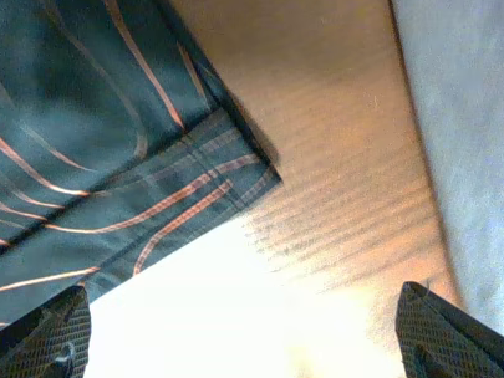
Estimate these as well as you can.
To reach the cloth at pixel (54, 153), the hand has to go left.
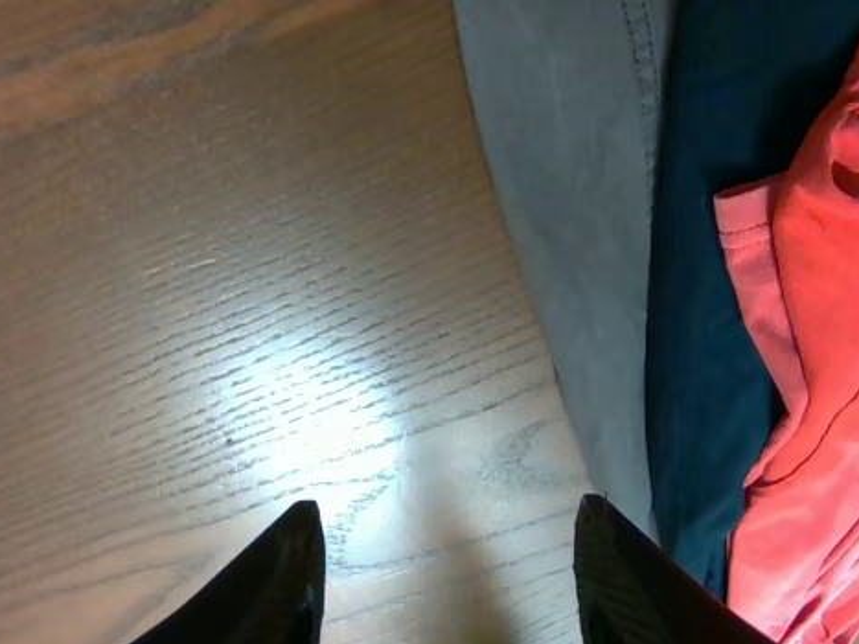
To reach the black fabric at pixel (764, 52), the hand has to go right.
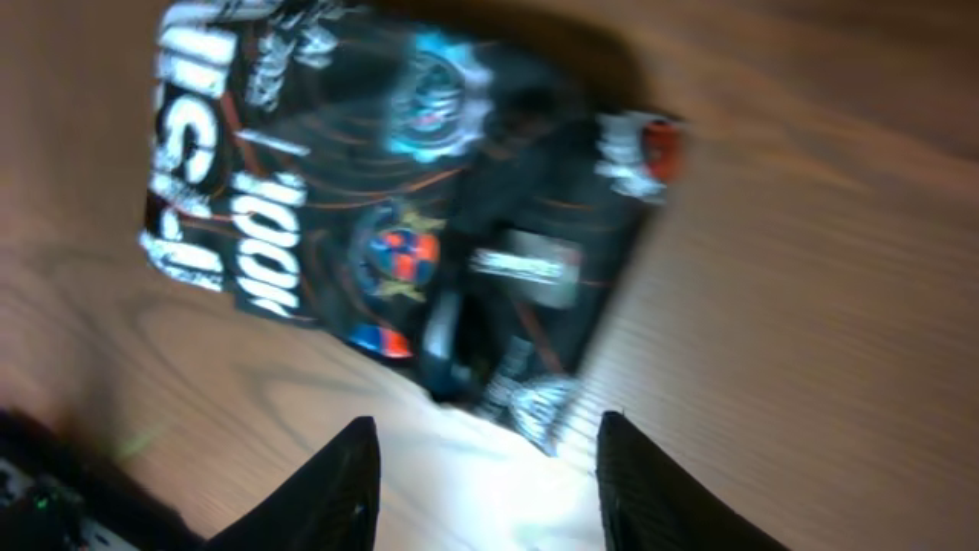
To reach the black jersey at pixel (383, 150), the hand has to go left.
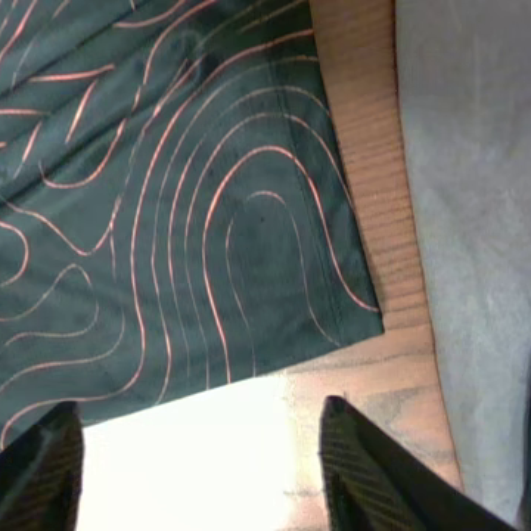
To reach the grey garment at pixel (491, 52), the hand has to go right.
